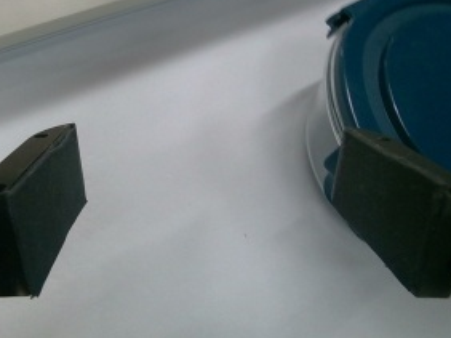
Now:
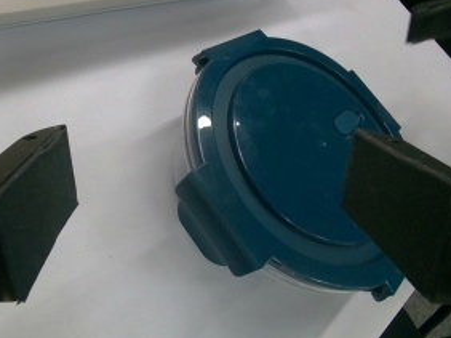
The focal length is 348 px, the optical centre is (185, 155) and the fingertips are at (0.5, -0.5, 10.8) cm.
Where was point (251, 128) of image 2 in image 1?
[411, 90]
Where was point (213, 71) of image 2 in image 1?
[357, 29]
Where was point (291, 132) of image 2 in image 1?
out of view
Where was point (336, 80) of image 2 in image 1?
out of view
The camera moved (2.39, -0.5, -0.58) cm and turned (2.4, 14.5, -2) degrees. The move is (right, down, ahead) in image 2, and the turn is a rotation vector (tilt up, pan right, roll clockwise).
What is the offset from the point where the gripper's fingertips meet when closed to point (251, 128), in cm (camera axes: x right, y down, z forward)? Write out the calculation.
Match in image 1: (411, 90)
Lens distortion: small
Corrected for the turn = (411, 90) rotated by (-2.4, -14.5, 2) degrees = (302, 117)
Shift in x = 302 - 251 = 51 px
Pixels from centre = 302 - 185 = 117 px
Depth = (focal length * move right - pixels from centre * move ahead) / shift = (348 * 2.39 - 117 * (-0.58)) / 51 = (831.72 - (-67.86)) / 51 = 899.58 / 51 = 17.6 cm
Right of the camera = (x - centre x) * depth / focal length = (251 - 185) * 17.6 / 348 = 3.3 cm
Down from the camera = (y - centre y) * depth / focal length = (128 - 155) * 17.6 / 348 = -1.4 cm
From the fingertips = (right, down, depth) - fingertips = (3.3, -1.4, 17.6) - (0.5, -0.5, 10.8) = (2.8, -0.9, 6.8) cm
Between the fingers? no
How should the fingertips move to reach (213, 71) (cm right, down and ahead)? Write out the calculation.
Match in image 1: (357, 29)
Lens distortion: small
Corrected for the turn = (357, 29) rotated by (-2.4, -14.5, 2) degrees = (260, 59)
Shift in x = 260 - 213 = 47 px
Pixels from centre = 260 - 185 = 75 px
Depth = (focal length * move right - pixels from centre * move ahead) / shift = (348 * 2.39 - 75 * (-0.58)) / 47 = (831.72 - (-43.5)) / 47 = 875.22 / 47 = 18.6 cm
Right of the camera = (x - centre x) * depth / focal length = (213 - 185) * 18.6 / 348 = 1.5 cm
Down from the camera = (y - centre y) * depth / focal length = (71 - 155) * 18.6 / 348 = -4.5 cm
From the fingertips = (right, down, depth) - fingertips = (1.5, -4.5, 18.6) - (0.5, -0.5, 10.8) = (1.0, -4.0, 7.8) cm
Between the fingers? no
